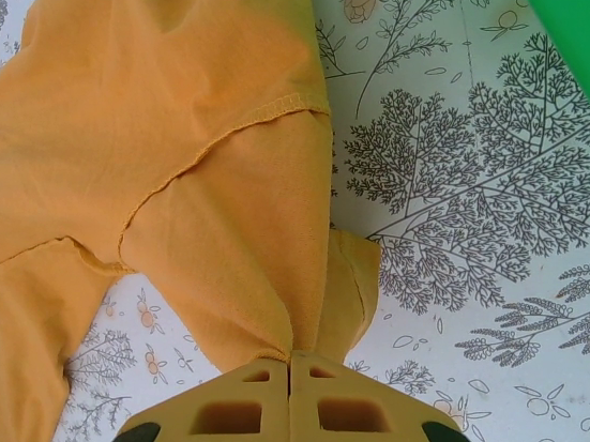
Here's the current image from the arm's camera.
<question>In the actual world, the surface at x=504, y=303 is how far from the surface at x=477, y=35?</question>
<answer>About 11.7 cm</answer>
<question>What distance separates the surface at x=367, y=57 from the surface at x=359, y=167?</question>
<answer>About 5.3 cm</answer>
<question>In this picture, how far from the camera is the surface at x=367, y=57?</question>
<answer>About 20.5 cm</answer>
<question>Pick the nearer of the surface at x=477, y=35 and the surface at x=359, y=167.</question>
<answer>The surface at x=477, y=35</answer>
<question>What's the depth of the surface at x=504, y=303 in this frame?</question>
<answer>About 18.7 cm</answer>
